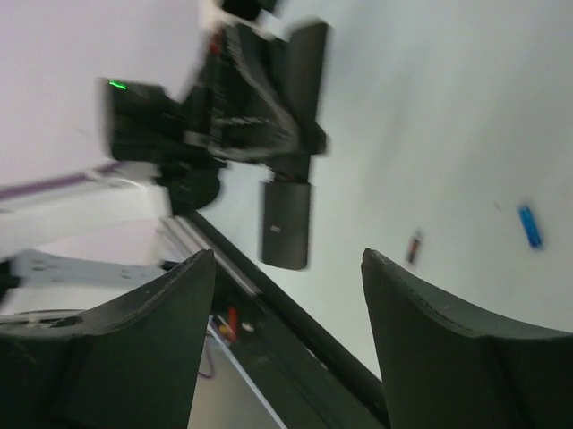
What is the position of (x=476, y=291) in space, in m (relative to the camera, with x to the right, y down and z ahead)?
(0.199, 0.080, 0.371)

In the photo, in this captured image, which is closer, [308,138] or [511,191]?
[308,138]

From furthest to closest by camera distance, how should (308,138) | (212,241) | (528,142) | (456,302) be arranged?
1. (212,241)
2. (528,142)
3. (308,138)
4. (456,302)

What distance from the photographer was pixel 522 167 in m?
0.357

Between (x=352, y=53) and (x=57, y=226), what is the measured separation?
452 millimetres

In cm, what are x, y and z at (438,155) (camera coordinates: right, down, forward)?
(17.8, -7.4, 41.9)

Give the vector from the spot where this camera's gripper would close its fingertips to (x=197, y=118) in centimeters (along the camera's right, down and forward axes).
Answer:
(-7.0, -9.2, 11.7)

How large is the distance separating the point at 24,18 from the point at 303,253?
2.015ft

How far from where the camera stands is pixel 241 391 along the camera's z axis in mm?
595

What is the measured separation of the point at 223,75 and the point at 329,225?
0.995ft

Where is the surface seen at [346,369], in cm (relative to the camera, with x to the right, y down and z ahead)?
(7.6, 20.7, 47.1)

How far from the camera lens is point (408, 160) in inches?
17.45

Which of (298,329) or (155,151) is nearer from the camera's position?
(155,151)

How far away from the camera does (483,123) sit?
38.7 cm

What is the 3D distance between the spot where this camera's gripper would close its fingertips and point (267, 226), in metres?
0.086

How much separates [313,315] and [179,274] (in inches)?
16.89

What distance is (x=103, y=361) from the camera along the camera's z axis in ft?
0.208

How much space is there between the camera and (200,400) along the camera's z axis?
0.669 meters

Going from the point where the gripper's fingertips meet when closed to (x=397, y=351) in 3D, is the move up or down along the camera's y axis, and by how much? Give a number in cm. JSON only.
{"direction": "down", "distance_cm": 2.3}

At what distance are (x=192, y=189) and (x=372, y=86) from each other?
29.6 centimetres

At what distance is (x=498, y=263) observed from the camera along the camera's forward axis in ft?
1.184

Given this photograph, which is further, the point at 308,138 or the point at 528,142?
the point at 528,142

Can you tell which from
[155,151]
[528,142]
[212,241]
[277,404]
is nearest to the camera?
[155,151]

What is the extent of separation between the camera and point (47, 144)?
2.033 feet

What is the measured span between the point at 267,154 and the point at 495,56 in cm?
32.1

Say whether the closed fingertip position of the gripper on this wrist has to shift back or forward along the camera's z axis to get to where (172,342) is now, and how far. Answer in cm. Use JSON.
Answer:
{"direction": "back", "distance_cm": 5.1}

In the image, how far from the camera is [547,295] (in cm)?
33.0
